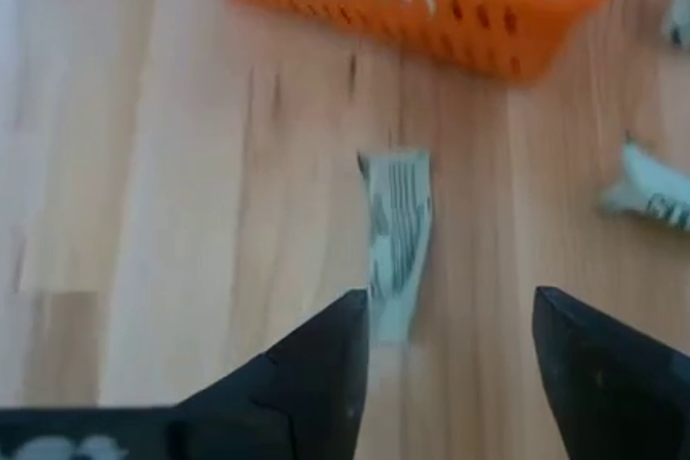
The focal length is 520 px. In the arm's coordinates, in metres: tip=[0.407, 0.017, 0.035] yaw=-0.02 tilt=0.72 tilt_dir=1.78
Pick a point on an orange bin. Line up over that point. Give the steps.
Orange bin: at (485, 21)
Going straight down, the gripper lands at: (472, 334)
Gap right in the image ≈ 0.011 m
Gap up in the image ≈ 0.066 m
Image right, in the arm's axes = (cos(yaw), sin(yaw)) = (cos(-0.02), sin(-0.02)) = (1.000, -0.020)
Image up, in the arm's axes = (-sin(yaw), cos(yaw)) = (0.020, 1.000)
Move = gap right × image right + gap up × image up = 0.011 × (1.000, -0.020) + 0.066 × (0.020, 1.000) = (0.012, 0.066) m
Goal = tip + move = (0.407, 0.017) + (0.012, 0.066) = (0.419, 0.083) m
Distance to move = √(0.012² + 0.066²) = 0.067 m
Already lined up (within 0.02 m)? 0.067 ≥ 0.02, so no
